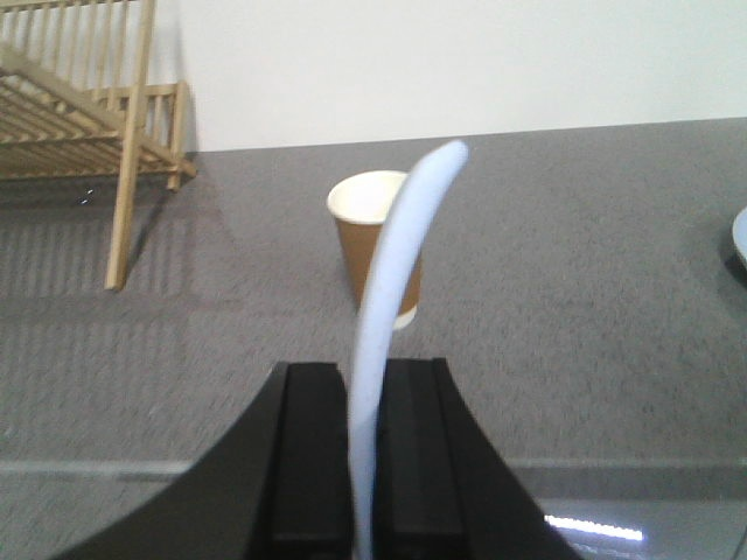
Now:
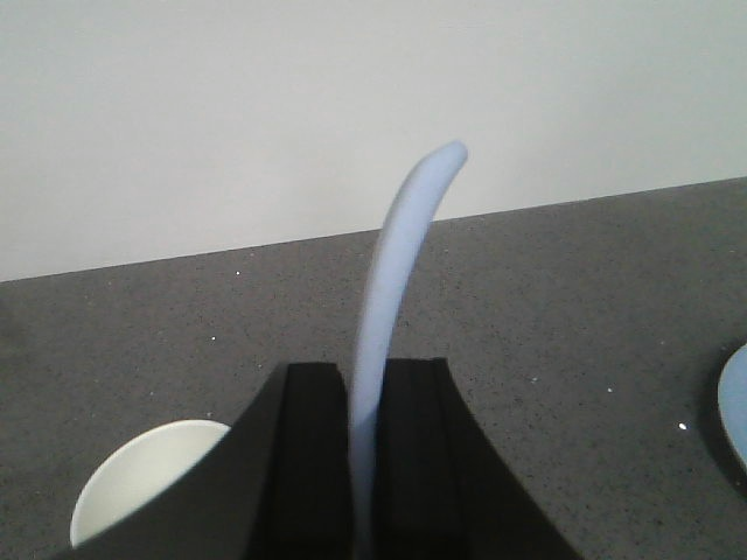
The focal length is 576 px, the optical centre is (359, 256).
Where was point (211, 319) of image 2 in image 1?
hidden
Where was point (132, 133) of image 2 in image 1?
[319, 41]
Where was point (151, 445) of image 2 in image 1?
[354, 186]
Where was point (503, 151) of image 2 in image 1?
[600, 73]
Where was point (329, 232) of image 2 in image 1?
[451, 133]
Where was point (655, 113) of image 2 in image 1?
[732, 49]
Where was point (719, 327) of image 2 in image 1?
out of view
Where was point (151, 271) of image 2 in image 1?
[317, 150]
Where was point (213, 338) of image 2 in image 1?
hidden
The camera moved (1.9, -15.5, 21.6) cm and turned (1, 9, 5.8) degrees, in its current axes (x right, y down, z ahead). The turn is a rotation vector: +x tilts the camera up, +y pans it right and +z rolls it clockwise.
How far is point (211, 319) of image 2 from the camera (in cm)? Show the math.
Match in image 1: hidden, so can't triangulate
Depth ~ 59.2 cm
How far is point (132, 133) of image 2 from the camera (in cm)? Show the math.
Match in image 1: (319, 41)
Lens distortion: small
Without the rotation = (319, 41) rotated by (-1, -9, -5.8) degrees = (205, 57)
Parallax in y = 57 - 133 = -76 px
Pixels from centre = 57 - 256 = -199 px
Depth = (focal length * move down - pixels from centre * move ahead) / parallax = (576 * (-15.5) - (-199) * 21.6) / (-76) = (-8928 - (-4298.4)) / (-76) = -4629.6 / (-76) = 60.9 cm
